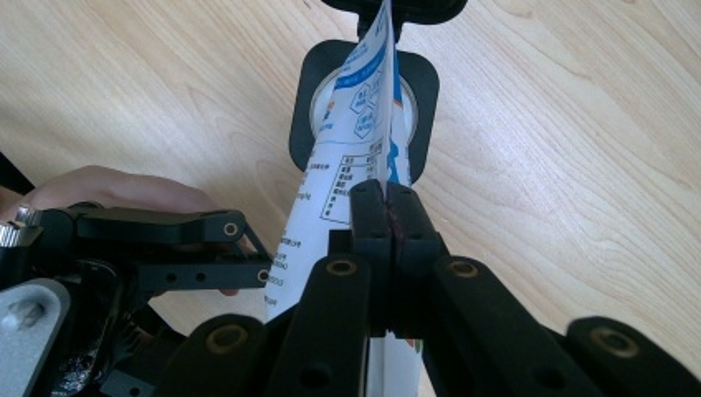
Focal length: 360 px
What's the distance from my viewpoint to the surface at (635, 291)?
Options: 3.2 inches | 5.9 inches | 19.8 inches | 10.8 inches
10.8 inches
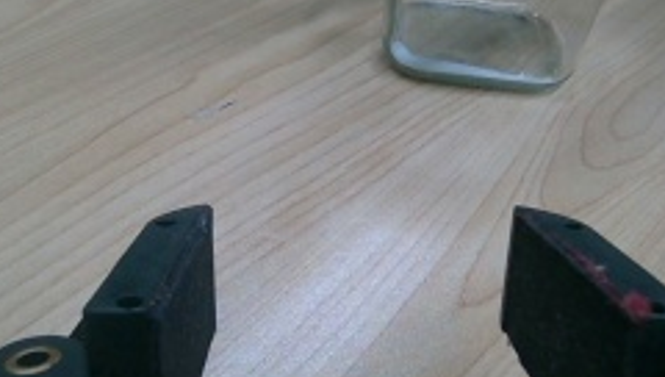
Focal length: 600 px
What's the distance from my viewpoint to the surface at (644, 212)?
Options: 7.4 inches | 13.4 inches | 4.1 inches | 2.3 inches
7.4 inches
